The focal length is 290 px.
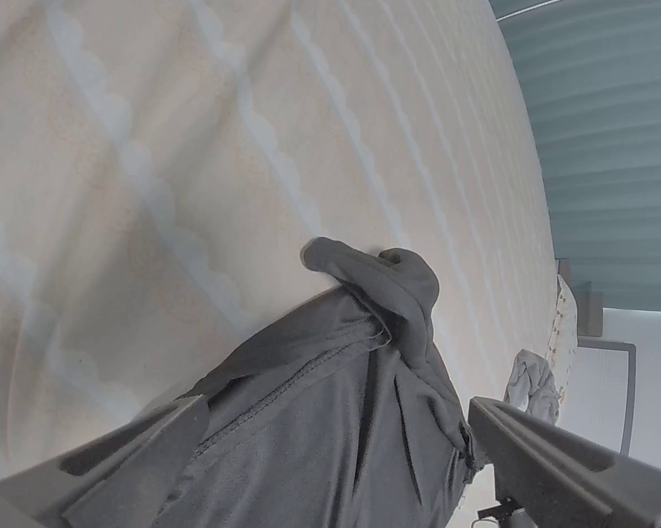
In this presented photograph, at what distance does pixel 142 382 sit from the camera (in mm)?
116

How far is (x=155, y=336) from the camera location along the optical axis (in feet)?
0.399

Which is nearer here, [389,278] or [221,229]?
[221,229]

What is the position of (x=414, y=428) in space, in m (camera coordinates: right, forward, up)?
(0.088, 0.270, -0.174)

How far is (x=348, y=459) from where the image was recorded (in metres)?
0.203

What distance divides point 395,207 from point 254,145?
137 mm

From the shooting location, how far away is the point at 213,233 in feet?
0.464

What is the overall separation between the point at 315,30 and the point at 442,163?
0.202 meters

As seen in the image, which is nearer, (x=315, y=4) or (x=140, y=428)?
(x=140, y=428)

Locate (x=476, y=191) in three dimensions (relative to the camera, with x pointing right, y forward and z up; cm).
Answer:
(21.6, 38.7, 10.7)

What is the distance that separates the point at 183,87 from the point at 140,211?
68 millimetres

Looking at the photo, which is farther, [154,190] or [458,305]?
[458,305]

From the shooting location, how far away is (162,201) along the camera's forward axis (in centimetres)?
12.3

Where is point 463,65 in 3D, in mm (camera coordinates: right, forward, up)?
(219, 390, 330)

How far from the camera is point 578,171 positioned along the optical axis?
1.064 m

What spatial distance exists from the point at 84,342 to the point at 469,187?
428mm

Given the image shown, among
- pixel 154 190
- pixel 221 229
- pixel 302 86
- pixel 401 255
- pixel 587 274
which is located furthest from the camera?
pixel 587 274

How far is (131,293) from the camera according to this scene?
0.375 ft

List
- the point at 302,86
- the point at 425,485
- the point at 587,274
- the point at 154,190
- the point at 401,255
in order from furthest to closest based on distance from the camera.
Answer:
the point at 587,274 → the point at 425,485 → the point at 401,255 → the point at 302,86 → the point at 154,190

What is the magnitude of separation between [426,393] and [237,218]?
9.85 inches

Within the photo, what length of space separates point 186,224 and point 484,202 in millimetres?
424

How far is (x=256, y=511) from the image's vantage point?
149mm

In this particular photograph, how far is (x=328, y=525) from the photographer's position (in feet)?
0.624
